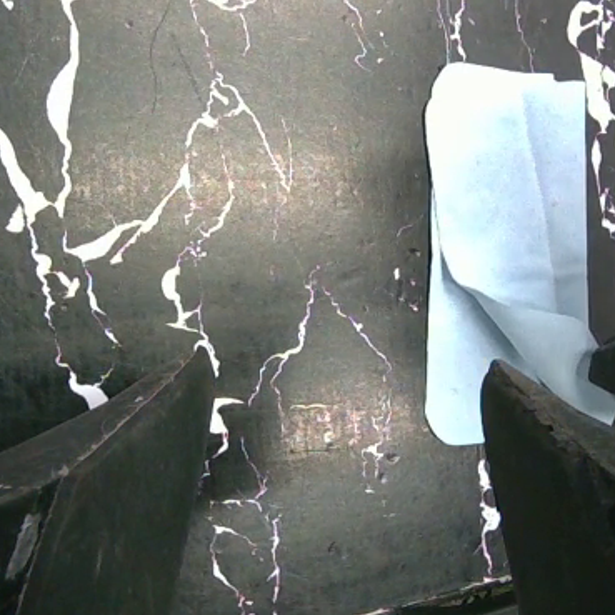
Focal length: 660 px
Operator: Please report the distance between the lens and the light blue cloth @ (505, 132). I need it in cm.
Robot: 23.9
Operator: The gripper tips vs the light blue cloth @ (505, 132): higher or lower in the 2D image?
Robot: lower
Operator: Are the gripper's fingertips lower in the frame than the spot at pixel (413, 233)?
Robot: yes
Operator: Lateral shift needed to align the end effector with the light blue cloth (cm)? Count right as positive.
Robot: +5.7
